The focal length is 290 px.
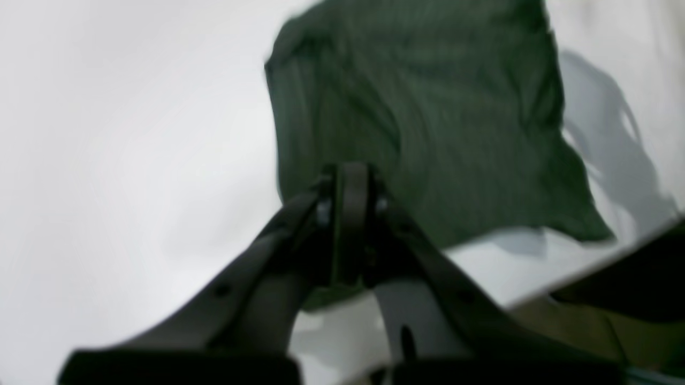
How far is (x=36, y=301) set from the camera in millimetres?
151

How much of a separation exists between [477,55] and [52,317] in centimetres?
32.9

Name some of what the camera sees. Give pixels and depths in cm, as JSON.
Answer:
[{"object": "T-shirt", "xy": [428, 107], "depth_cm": 22.3}]

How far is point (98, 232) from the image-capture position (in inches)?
6.30

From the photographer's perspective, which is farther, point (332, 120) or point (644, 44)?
point (644, 44)

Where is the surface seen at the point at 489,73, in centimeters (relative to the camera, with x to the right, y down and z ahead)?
(11.6, -10.1, 23.8)

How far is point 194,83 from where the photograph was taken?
177 millimetres

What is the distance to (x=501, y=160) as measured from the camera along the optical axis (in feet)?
0.779

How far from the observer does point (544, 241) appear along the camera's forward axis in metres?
0.252

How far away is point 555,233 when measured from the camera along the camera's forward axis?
0.837 feet

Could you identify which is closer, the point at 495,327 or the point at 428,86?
the point at 495,327

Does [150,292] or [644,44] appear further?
[644,44]

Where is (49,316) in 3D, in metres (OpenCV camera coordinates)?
(-0.160, 0.065, 0.152)

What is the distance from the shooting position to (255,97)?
7.35 inches

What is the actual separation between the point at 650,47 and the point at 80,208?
0.514 m

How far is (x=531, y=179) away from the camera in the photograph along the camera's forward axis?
243 millimetres

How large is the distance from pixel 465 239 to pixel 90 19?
0.284 metres

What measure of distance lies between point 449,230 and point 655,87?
29.4 cm
